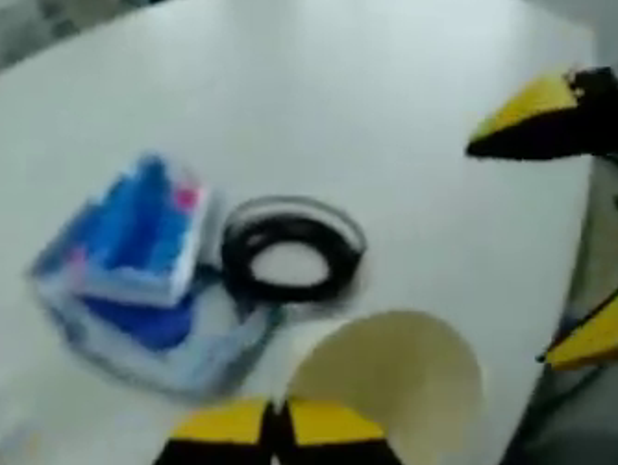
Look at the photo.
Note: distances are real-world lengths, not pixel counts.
The Euclidean distance from the point at [2, 180] to the point at [4, 28] measures 104.3 in.
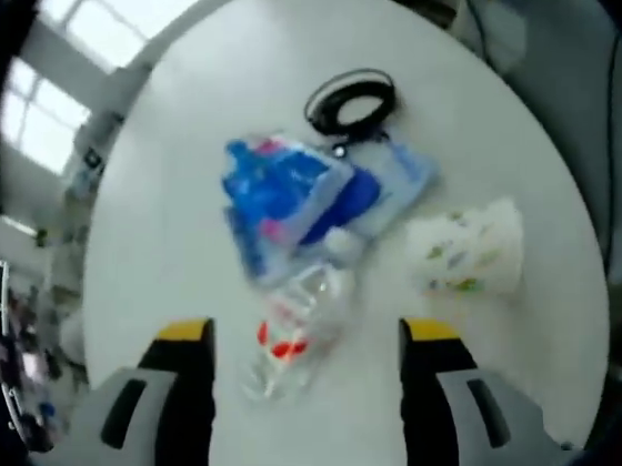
The Euclidean distance from the point at [303, 40] to the point at [109, 194] measures 29.6 in.
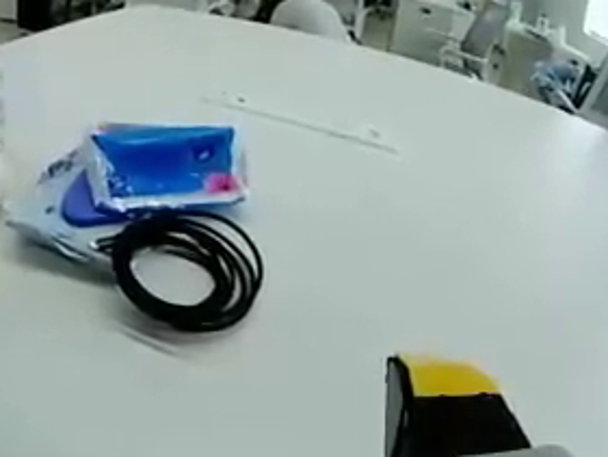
The Euclidean distance from the point at [319, 81] to the point at [44, 341] measures 26.4 in.
